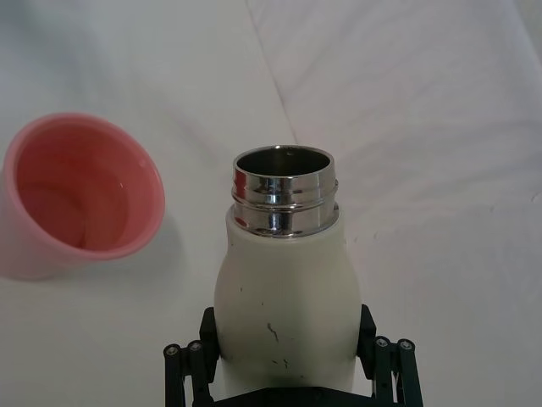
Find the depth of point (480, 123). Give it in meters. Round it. 0.40 m.
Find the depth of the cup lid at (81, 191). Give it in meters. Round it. 0.20 m.
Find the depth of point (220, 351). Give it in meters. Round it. 0.15 m.
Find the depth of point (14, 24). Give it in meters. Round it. 0.24 m.
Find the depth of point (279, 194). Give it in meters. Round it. 0.12 m.
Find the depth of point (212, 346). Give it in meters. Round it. 0.15 m.
